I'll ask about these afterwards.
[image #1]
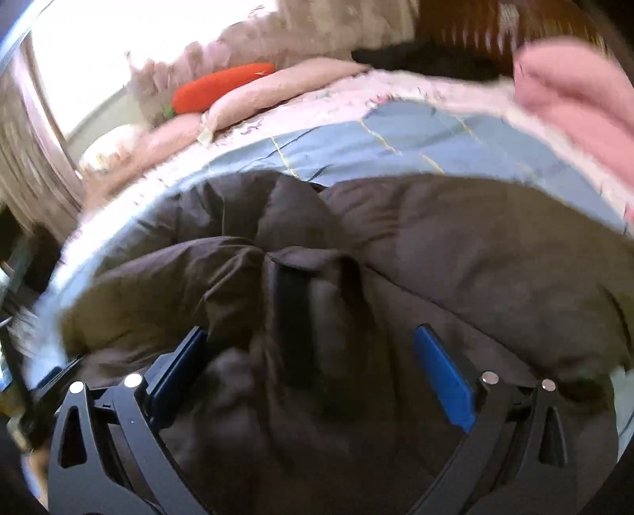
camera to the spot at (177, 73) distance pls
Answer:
76.5 centimetres.
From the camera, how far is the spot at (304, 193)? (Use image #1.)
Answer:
19.3 centimetres.
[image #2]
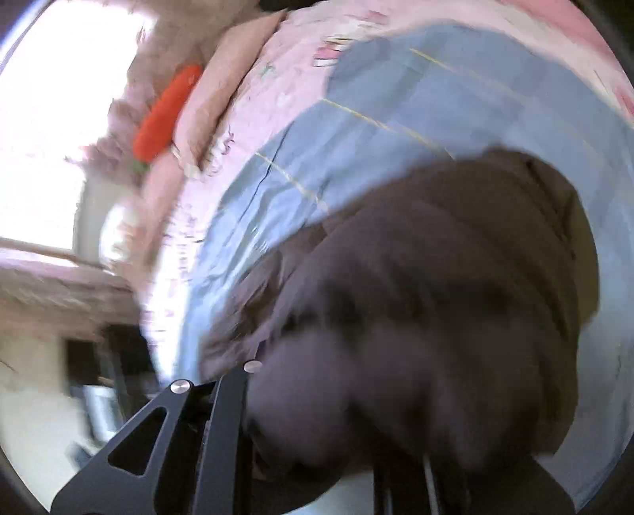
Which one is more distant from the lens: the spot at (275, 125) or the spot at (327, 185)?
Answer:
The spot at (275, 125).
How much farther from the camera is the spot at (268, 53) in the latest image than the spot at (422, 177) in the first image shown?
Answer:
33.1 centimetres.
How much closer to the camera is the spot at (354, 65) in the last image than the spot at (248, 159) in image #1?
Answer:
12.0 centimetres.
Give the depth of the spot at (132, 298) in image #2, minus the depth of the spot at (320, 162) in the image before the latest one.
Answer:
87.2 centimetres.
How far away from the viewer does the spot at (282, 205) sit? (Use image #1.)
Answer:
18.4 centimetres.
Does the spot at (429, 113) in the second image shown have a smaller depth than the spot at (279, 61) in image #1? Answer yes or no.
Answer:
Yes.
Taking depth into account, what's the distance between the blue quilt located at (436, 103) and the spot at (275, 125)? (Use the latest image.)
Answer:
33.7 centimetres.
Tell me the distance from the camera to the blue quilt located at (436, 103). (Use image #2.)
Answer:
25.5 centimetres.
